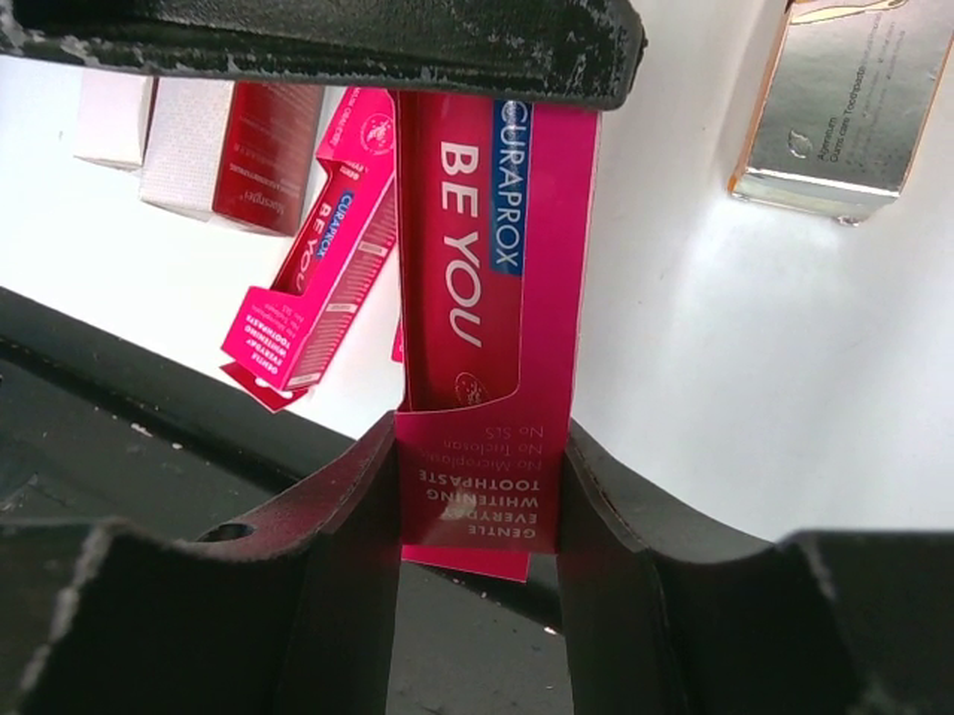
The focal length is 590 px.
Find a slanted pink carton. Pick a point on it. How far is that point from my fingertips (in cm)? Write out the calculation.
Where the fingertips would meet: at (478, 427), depth ≈ 14.9 cm
Slanted pink carton: at (289, 328), depth ≈ 25.2 cm
Ahead = object depth - fingertip depth = 25.2 - 14.9 = 10.3 cm
Right of the fingertips ≈ -8.3 cm
Down from the fingertips ≈ -3.1 cm
Total distance = sqrt(ahead^2 + right^2 + down^2) = sqrt(10.3^2 + (-8.3)^2 + (-3.1)^2) = 13.6 cm
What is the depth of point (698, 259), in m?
0.233
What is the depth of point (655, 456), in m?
0.240
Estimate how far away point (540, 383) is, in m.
0.112
